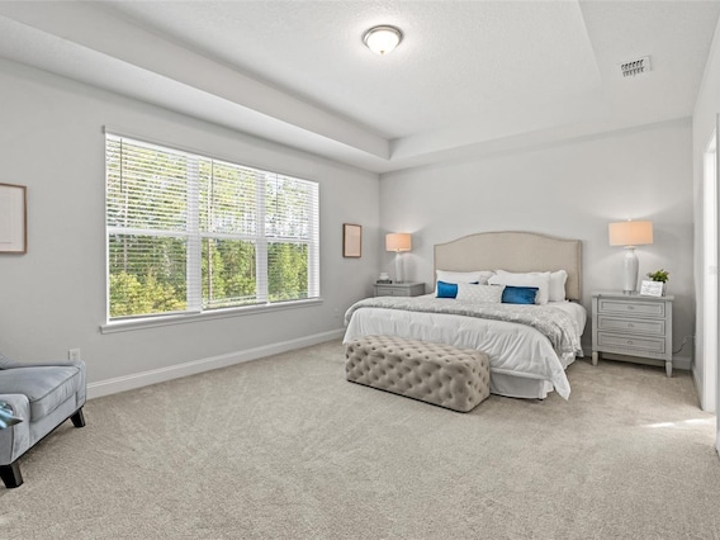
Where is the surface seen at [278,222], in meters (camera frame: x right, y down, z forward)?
(-1.02, -0.59, 5.00)

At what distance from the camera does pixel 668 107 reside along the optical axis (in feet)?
12.9

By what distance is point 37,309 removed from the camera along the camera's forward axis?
2996 mm

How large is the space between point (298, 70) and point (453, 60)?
4.46 ft

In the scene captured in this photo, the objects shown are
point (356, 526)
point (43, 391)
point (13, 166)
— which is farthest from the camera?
point (13, 166)

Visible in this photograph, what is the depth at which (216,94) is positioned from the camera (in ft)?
11.4

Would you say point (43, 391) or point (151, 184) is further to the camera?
point (151, 184)

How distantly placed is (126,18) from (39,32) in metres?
0.56

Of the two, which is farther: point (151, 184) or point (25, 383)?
point (151, 184)

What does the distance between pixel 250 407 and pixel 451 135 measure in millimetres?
3962

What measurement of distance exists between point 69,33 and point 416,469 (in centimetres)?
350

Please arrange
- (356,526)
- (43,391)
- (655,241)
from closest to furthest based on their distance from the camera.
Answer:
(356,526) < (43,391) < (655,241)

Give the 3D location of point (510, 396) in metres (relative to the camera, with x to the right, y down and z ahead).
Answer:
(1.22, 1.03, 3.33)

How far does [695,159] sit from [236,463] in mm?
4771

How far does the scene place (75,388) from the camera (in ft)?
8.45

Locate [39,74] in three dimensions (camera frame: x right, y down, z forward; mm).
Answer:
(-2438, -1490, 2998)

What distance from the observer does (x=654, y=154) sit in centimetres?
442

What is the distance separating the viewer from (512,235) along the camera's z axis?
209 inches

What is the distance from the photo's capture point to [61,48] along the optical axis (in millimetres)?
2720

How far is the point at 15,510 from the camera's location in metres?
1.82

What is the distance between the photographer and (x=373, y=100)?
433 centimetres

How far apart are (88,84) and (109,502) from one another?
10.3 feet
